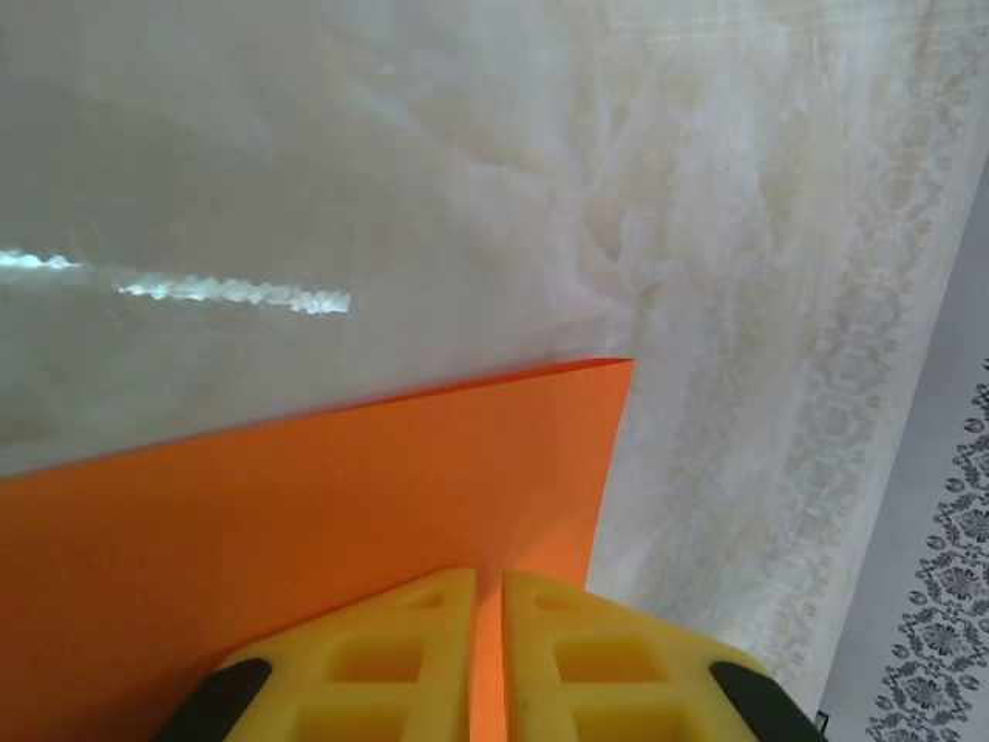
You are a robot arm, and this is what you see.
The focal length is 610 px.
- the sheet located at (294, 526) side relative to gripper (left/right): left
